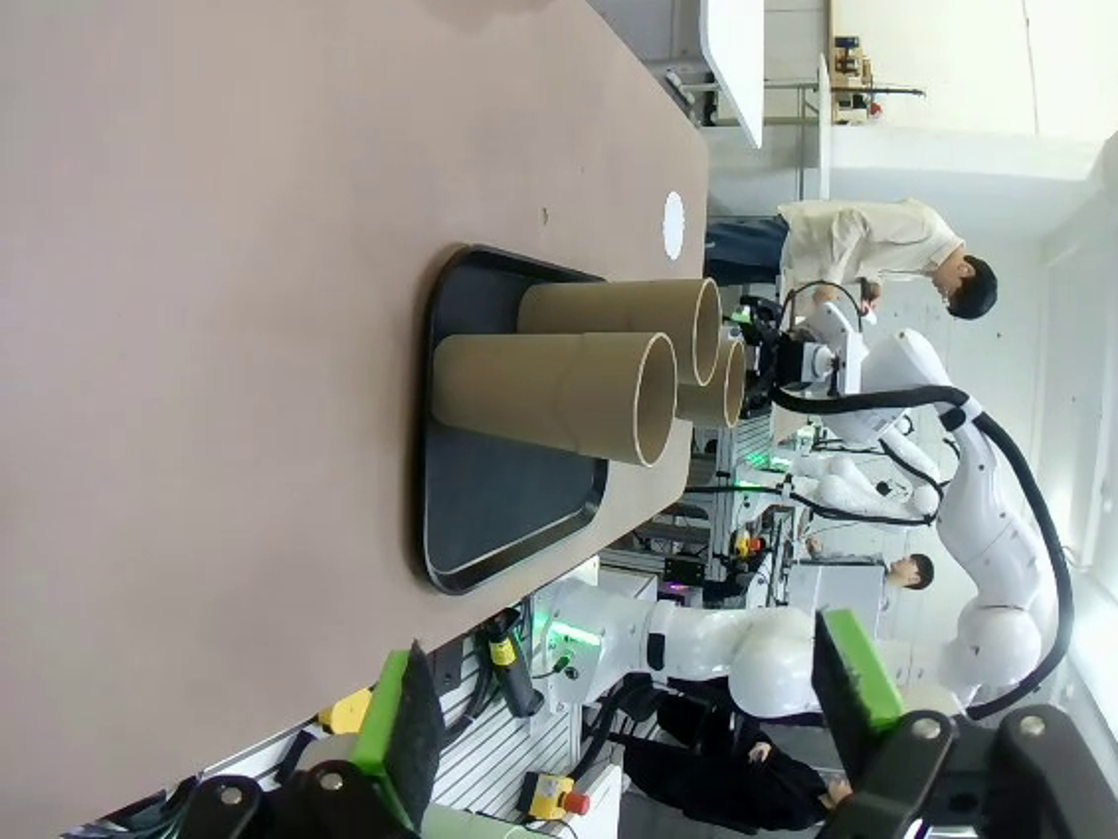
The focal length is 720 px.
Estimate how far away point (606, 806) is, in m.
1.176
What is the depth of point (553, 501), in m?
0.692
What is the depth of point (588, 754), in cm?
125.3
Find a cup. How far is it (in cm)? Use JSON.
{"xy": [596, 394], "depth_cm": 42.6}
